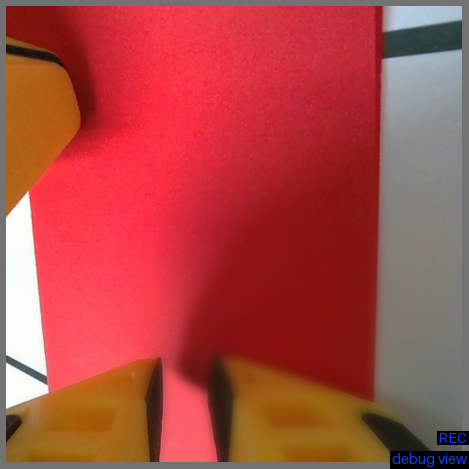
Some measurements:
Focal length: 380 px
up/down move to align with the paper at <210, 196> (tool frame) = up: 4 cm
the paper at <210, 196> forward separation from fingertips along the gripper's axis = 1 cm
